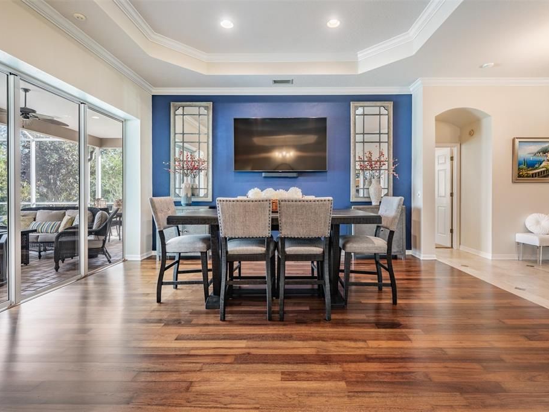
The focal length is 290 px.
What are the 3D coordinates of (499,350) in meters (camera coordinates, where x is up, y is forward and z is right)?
(-0.91, 1.79, 1.43)

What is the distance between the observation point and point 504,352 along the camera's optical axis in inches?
69.2

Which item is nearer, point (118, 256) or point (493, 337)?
point (493, 337)

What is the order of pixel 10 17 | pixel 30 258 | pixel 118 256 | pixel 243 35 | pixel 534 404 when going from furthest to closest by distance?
1. pixel 118 256
2. pixel 243 35
3. pixel 30 258
4. pixel 10 17
5. pixel 534 404

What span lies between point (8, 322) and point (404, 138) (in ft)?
17.5

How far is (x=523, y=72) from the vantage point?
411 cm

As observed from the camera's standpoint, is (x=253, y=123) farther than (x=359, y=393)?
Yes

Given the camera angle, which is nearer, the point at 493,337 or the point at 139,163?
the point at 493,337

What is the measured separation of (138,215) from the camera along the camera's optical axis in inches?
185

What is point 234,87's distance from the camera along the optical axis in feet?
16.0

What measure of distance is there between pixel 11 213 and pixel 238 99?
11.3 ft

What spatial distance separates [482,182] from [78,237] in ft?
19.9

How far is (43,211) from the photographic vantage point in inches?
124

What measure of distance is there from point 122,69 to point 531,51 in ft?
17.5

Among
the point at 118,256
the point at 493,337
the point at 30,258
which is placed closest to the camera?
the point at 493,337

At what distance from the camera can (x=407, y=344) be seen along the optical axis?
1.89m

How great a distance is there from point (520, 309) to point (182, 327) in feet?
9.30

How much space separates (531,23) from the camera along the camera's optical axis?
9.59 feet

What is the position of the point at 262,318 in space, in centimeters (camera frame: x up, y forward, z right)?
(-91, 238, -9)

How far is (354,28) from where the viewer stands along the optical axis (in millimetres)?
3519

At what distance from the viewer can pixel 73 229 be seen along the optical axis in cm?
365

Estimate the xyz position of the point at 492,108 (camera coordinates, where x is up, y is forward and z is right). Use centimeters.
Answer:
(153, 444, 343)

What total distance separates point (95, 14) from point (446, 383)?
4069 millimetres
